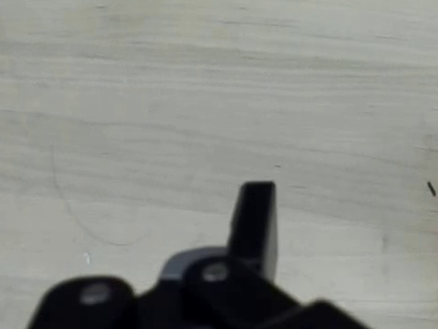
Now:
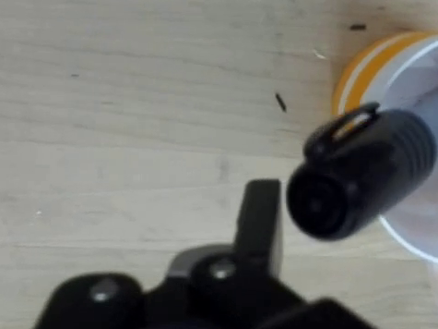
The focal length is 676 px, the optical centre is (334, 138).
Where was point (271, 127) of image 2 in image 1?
[423, 209]
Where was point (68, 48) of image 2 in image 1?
[275, 146]
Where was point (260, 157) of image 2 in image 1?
[415, 233]
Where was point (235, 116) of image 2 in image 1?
[395, 199]
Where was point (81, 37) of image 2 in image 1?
[284, 138]
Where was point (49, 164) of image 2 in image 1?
hidden
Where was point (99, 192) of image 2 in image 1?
[288, 257]
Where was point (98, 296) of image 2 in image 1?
on the gripper
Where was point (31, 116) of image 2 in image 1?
hidden
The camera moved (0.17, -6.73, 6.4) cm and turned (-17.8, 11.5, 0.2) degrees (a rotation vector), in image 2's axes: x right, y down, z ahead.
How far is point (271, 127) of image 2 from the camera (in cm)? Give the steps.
Match in image 1: (423, 209)
Lens distortion: small
Corrected for the turn = (423, 209) rotated by (17.8, -11.5, -0.2) degrees = (286, -4)
Parallax in y = -4 - 127 = -131 px
Pixels from centre = -4 - 138 = -142 px
Depth = (focal length · move down - pixels from centre · move ahead) / parallax = (676 · (-6.73) - (-142) · 6.4) / (-131) = (-4549.48 - (-908.8)) / (-131) = -3640.68 / (-131) = 27.8 cm
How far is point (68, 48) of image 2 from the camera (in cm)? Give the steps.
Match in image 1: (275, 146)
Lens distortion: small
Corrected for the turn = (275, 146) rotated by (17.8, -11.5, -0.2) degrees = (126, -75)
Parallax in y = -75 - 48 = -123 px
Pixels from centre = -75 - 138 = -213 px
Depth = (focal length · move down - pixels from centre · move ahead) / parallax = (676 · (-6.73) - (-213) · 6.4) / (-123) = (-4549.48 - (-1363.2)) / (-123) = -3186.28 / (-123) = 25.9 cm
